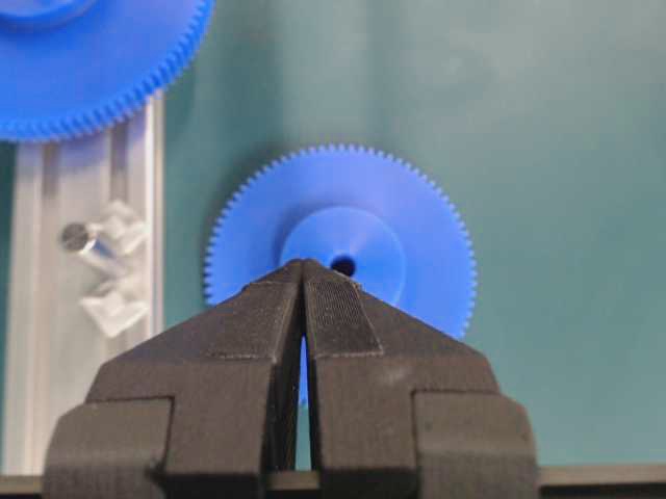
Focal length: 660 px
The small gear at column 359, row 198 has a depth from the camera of 32.7 centimeters.
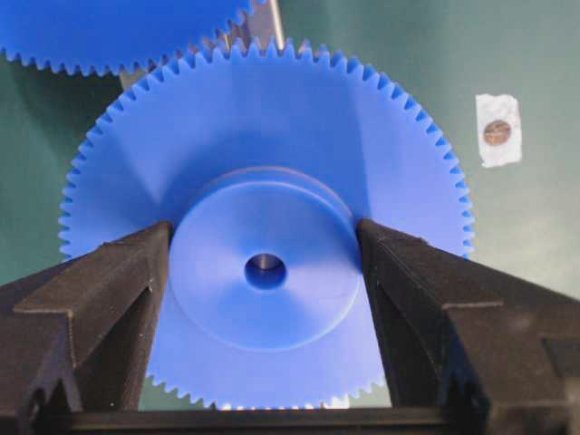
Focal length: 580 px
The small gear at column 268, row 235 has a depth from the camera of 15.4 centimeters.
